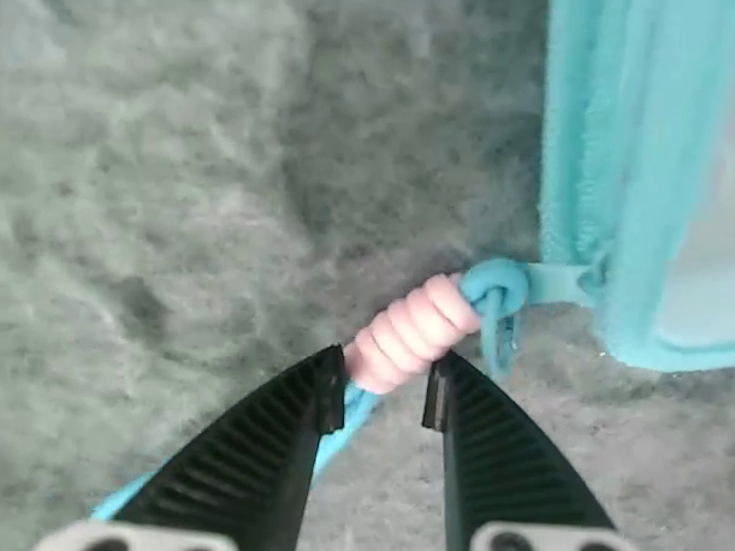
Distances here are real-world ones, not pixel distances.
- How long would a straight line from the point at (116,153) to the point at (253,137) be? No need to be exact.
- about 3 cm
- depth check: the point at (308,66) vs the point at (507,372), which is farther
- the point at (507,372)
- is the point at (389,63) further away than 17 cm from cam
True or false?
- false
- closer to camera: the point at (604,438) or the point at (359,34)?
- the point at (359,34)
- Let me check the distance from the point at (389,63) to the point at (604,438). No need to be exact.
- about 12 cm
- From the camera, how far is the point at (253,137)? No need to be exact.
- about 11 cm
